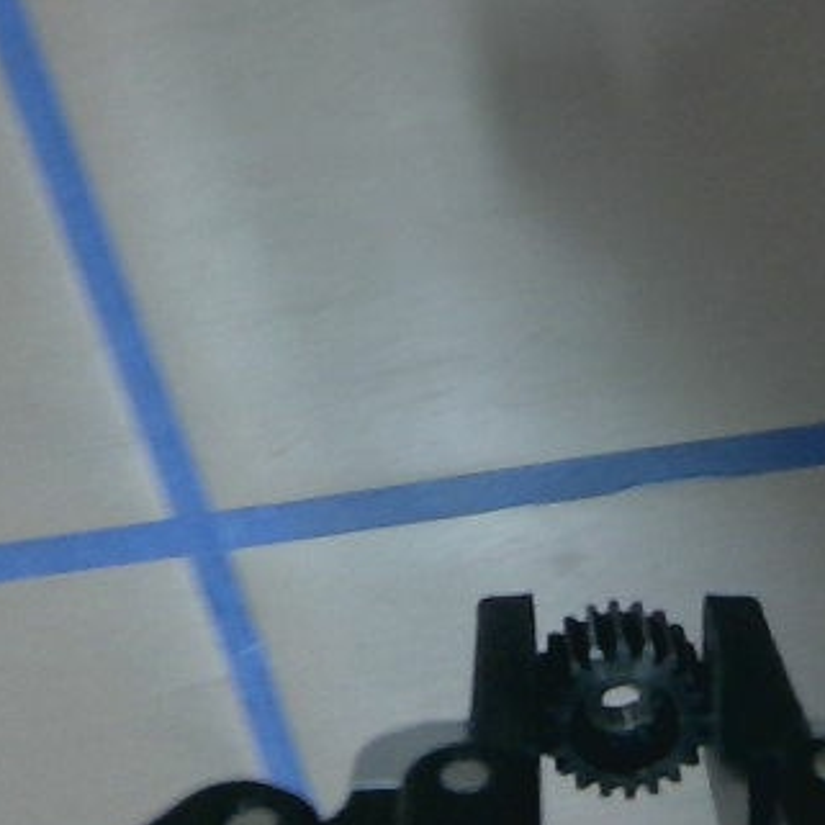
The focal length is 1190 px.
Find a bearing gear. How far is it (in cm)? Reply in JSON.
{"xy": [625, 682], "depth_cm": 13.7}
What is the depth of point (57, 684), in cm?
28.7
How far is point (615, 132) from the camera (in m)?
0.238
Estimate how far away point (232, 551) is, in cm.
27.3
